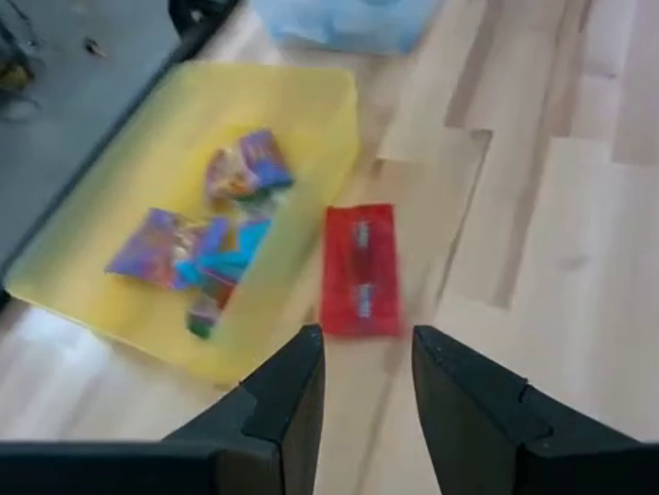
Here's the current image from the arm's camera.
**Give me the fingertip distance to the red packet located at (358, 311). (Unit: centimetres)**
20.8 centimetres

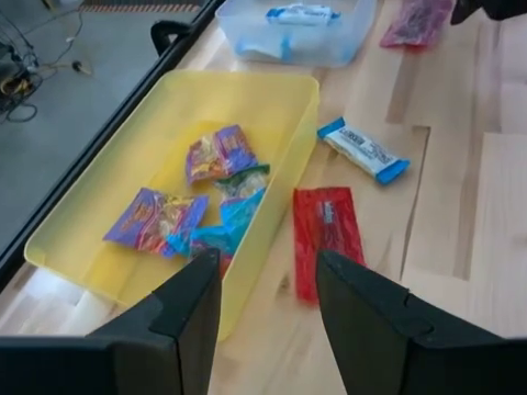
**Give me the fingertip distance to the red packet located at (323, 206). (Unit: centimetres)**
21.6 centimetres

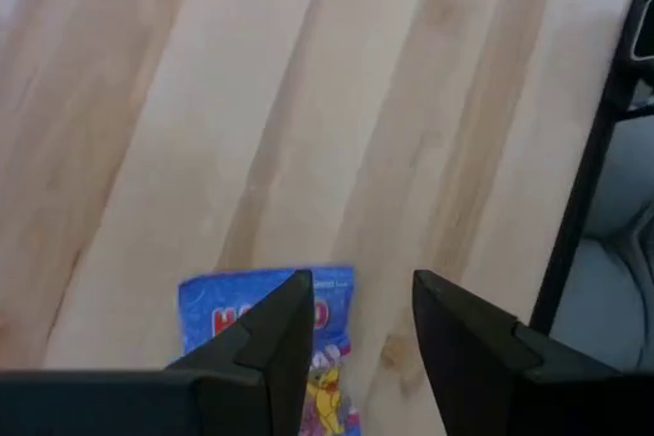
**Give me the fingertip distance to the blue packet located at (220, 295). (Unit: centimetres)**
7.1 centimetres

